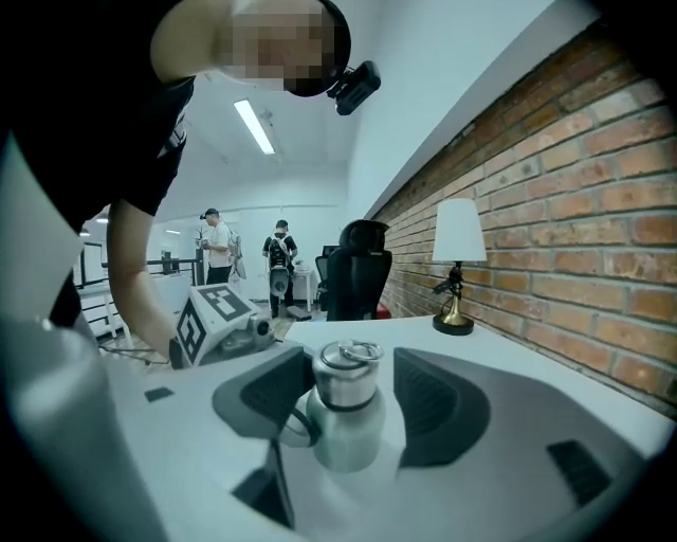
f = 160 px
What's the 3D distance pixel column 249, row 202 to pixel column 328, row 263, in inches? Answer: 131.6 in
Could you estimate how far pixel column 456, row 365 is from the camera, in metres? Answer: 0.059 m
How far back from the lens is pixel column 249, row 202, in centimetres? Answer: 304.1 cm
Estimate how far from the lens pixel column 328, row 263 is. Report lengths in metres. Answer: 0.745 m
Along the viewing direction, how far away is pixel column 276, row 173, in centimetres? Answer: 299.8 cm
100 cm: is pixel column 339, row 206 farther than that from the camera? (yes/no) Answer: Yes
